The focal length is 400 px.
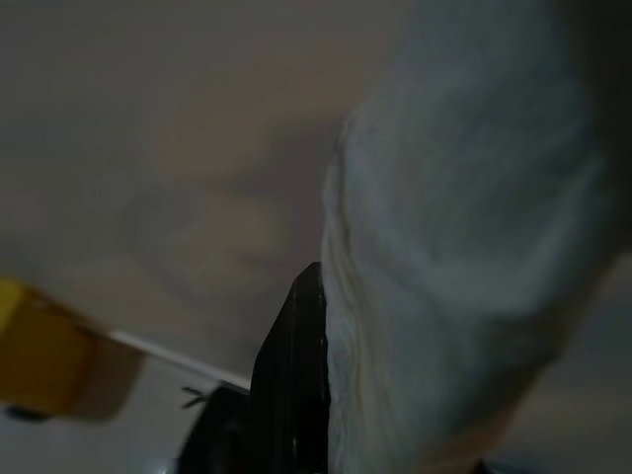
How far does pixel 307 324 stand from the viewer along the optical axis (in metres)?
0.074

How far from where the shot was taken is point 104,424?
0.908 meters

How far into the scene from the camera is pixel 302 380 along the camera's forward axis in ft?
0.217

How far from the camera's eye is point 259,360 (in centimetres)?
7.4
